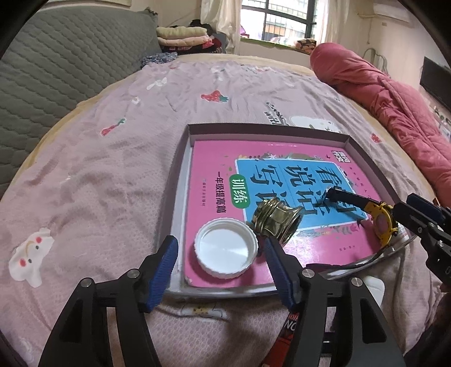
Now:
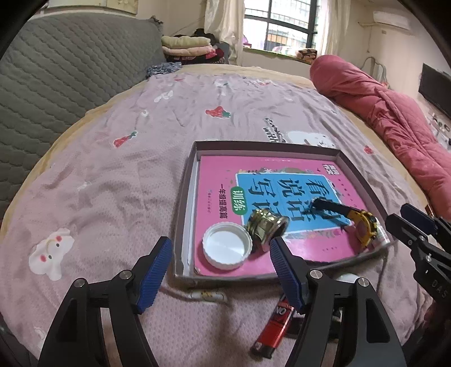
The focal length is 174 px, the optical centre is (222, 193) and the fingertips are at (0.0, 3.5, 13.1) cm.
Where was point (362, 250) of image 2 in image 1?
[381, 249]
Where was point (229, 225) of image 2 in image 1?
[228, 221]
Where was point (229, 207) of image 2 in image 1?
[228, 199]
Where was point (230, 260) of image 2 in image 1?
[230, 267]
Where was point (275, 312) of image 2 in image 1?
[285, 328]
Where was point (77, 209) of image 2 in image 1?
[58, 206]
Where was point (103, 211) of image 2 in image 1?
[84, 206]
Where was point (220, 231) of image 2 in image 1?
[216, 229]
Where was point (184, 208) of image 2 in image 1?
[172, 201]
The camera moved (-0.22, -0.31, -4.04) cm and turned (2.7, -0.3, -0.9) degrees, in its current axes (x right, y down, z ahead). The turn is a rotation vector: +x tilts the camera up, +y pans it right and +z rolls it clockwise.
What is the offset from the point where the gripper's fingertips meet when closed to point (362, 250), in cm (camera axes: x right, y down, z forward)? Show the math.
In image 1: (381, 249)
Lens distortion: too large to triangulate
Depth ≈ 16.3 cm
Right of the camera ≈ 18.1 cm
Down from the camera ≈ 7.4 cm
From the fingertips = (right, down, depth) − fingertips = (18.1, 7.4, 16.3) − (0.0, 3.5, 13.1) = (18.1, 3.9, 3.2) cm
If I closed now, would that point be between the fingertips? no
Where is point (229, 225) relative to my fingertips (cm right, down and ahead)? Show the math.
In image 1: (228, 221)
Lens distortion: small
With the camera's turn undone = (228, 221) rotated by (-2.7, 0.3, 0.9) degrees = (228, 230)
Parallax in y = 230 − 225 = 5 px, too small to triangulate
Depth ≈ 19.0 cm
Right of the camera = (x − centre x) × depth ÷ focal length = (229 − 222) × 19.0 ÷ 174 = 0.8 cm
Down from the camera = (y − centre y) × depth ÷ focal length = (225 − 193) × 19.0 ÷ 174 = 3.5 cm
From the fingertips = (right, down, depth) − fingertips = (0.8, 3.5, 19.0) − (0.0, 3.5, 13.1) = (0.8, 0.0, 5.9) cm
If I closed now, would that point be between the fingertips? no
